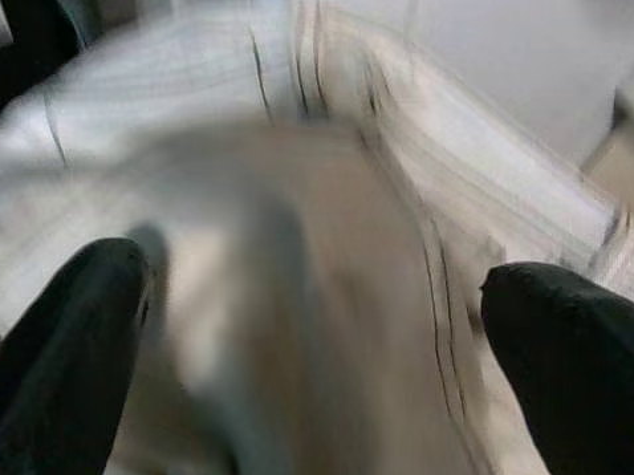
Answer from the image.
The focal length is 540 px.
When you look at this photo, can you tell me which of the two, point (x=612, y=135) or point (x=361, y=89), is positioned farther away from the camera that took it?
point (x=612, y=135)
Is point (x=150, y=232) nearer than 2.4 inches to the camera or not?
no
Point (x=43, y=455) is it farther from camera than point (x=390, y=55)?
no
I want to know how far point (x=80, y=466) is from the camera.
2.7 inches
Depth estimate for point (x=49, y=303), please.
2.9 inches
